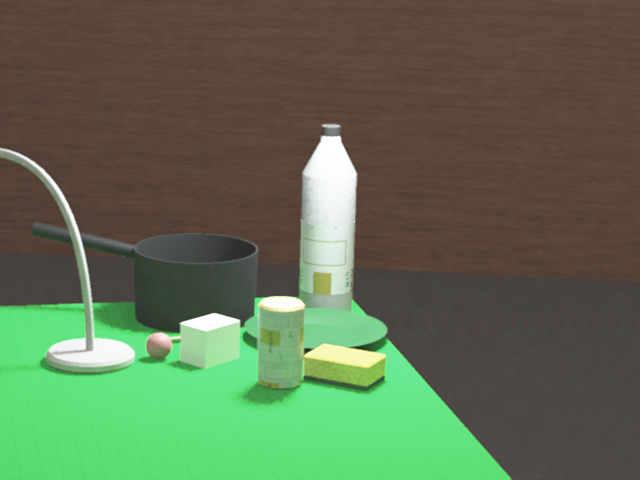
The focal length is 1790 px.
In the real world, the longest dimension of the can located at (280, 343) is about 13 centimeters.
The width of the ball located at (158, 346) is 4 centimeters.
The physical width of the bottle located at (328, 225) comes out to 9 centimeters.
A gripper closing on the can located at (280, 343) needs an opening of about 6 centimeters.
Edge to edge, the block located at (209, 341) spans 9 centimeters.
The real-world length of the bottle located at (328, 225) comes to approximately 30 centimeters.
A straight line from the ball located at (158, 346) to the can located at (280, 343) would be 22 centimeters long.
